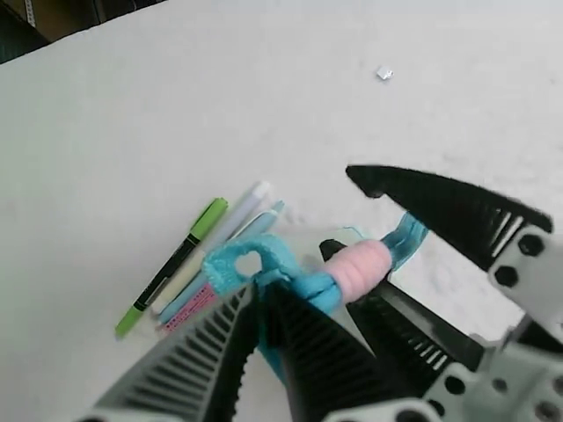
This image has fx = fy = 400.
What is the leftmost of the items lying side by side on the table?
It is a green and black marker.
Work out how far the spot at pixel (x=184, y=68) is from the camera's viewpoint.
38.9 cm
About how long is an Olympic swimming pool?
About 50 metres.
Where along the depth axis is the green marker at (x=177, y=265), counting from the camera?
33.2 cm
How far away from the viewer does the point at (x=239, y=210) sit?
34.1 cm
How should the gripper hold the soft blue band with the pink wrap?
Gently, without stretching or snagging it.
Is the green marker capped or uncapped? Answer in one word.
Capped
